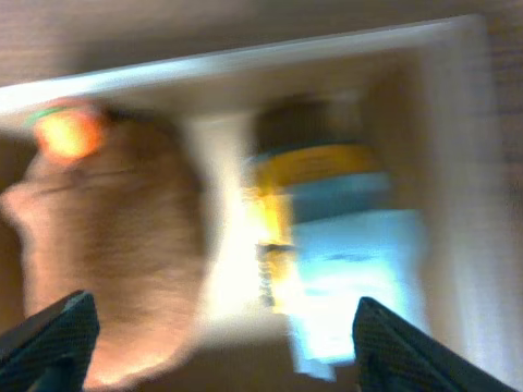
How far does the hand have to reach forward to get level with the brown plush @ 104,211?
0.039 m
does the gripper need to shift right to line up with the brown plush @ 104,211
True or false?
false
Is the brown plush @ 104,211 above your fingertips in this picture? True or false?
true
